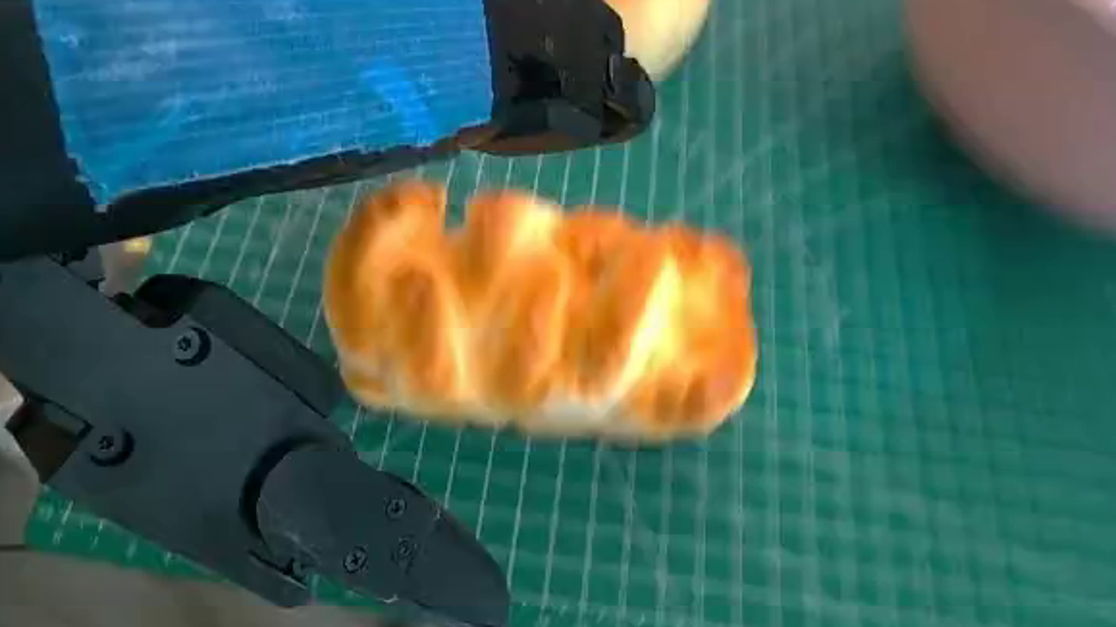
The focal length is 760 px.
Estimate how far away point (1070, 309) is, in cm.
23.7
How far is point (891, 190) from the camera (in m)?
0.259
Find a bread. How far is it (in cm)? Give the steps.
Pixel: (542, 319)
Endpoints: (325, 283), (756, 346)
Size in pixels = √((756 − 325)² + (346 − 283)²) = 436 px
Real size ≈ 10.8 cm
Distance = focal length × real size / size in pixels = 760 × 10.8 / 436 = 18.8 cm
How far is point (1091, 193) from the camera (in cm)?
20.9
